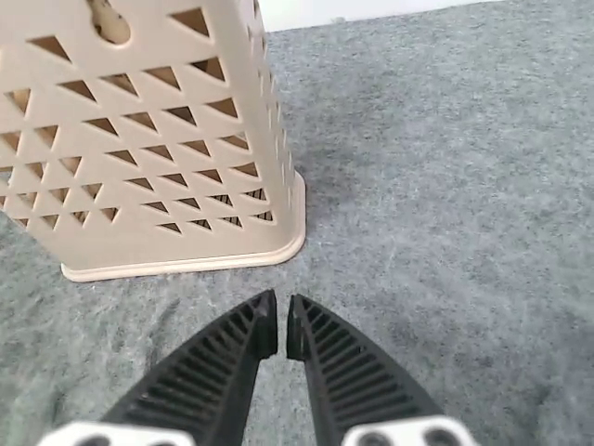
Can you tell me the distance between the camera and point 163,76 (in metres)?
0.14

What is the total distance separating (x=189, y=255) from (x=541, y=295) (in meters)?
0.17

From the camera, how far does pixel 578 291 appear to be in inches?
7.33

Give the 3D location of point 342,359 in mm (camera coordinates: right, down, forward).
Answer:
(8, 32, 99)

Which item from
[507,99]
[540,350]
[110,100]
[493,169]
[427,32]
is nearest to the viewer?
[110,100]

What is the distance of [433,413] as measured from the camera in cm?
8.2

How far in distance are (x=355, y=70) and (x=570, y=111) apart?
15.3cm

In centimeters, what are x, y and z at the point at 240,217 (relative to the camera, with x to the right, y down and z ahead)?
(-3.1, -0.3, 19.7)

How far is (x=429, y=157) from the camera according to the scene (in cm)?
25.0

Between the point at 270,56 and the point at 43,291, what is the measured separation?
0.26 meters

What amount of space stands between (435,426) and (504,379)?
114 mm

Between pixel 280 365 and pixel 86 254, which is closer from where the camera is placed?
pixel 280 365

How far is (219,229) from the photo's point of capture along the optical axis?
0.668 ft

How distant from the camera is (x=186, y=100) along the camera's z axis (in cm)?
14.8

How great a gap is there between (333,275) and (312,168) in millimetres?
78

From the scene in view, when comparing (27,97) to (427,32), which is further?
(427,32)

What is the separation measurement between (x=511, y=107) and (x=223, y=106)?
0.20m

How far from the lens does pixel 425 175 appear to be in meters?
0.24

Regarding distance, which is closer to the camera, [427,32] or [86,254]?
[86,254]

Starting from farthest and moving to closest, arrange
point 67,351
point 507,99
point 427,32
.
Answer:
point 427,32, point 507,99, point 67,351

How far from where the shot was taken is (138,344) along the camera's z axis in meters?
0.21

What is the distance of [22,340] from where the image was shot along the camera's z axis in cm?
21.8

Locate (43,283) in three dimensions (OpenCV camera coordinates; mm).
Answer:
(-150, 34, 240)
